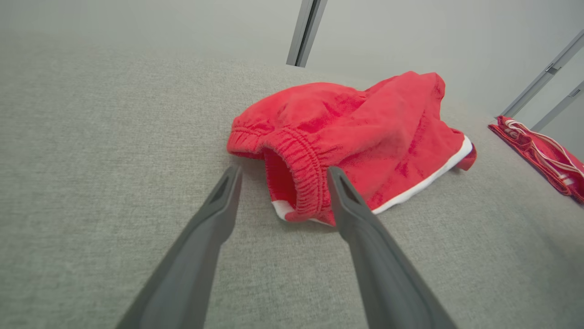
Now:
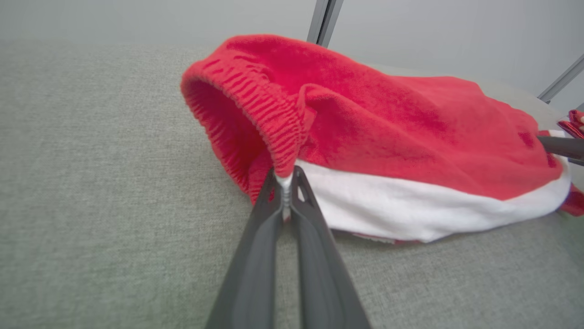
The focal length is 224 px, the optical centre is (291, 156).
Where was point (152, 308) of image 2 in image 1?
[143, 181]
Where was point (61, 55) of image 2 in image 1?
[81, 45]
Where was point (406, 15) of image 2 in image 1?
[372, 40]
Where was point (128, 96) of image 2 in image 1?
[134, 74]
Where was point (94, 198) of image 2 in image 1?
[109, 126]
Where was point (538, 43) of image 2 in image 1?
[490, 68]
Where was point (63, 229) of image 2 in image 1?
[88, 139]
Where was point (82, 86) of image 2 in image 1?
[99, 65]
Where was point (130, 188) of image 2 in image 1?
[134, 123]
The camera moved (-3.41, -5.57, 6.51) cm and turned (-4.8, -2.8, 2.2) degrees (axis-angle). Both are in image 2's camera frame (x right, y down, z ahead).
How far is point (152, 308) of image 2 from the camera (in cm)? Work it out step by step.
In image 1: (143, 181)
Lens distortion: small
Corrected for the turn = (143, 181) rotated by (4.8, 2.8, -2.2) degrees = (160, 167)
Shift in y = 167 - 308 = -141 px
Pixels from centre = 167 - 156 = 11 px
Depth = (focal length × move down - pixels from centre × move ahead) / shift = (224 × (-5.57) - 11 × 6.51) / (-141) = (-1247.68 - 71.61) / (-141) = -1319.29 / (-141) = 9.4 cm
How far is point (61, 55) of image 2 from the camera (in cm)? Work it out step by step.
In image 1: (81, 45)
Lens distortion: too large to triangulate
Depth ≈ 21.0 cm
